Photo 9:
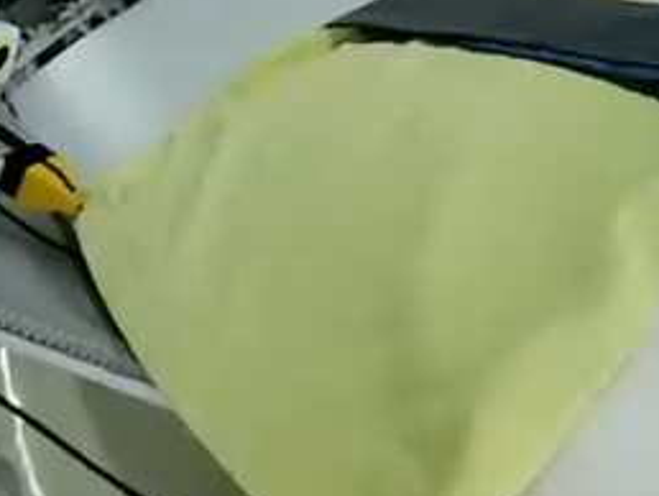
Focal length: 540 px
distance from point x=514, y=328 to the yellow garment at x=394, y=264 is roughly 0.056 meters
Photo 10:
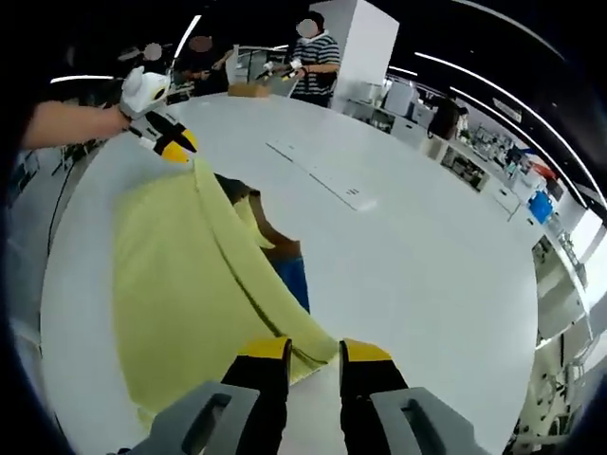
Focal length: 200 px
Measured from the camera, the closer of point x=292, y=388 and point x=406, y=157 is point x=292, y=388.
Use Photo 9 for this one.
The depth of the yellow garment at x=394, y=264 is 0.193 meters.
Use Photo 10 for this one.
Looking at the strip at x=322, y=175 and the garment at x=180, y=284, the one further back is the strip.
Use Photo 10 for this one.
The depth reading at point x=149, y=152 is 0.354 meters.
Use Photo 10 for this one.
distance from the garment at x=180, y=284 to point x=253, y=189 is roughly 0.171 meters
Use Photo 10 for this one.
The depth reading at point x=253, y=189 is 0.277 meters.
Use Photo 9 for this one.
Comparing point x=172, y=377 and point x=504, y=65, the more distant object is point x=504, y=65.
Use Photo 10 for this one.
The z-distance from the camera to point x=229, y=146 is 0.392 meters.
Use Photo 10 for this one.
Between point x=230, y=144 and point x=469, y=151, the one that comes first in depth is point x=230, y=144.
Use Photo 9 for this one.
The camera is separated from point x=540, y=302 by 0.153 meters.
